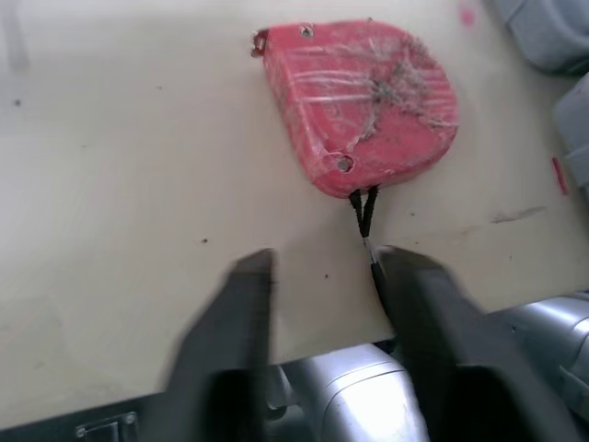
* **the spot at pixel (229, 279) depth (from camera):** 0.084 metres
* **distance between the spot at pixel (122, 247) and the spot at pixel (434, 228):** 0.096 metres
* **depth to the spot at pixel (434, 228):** 0.120 metres
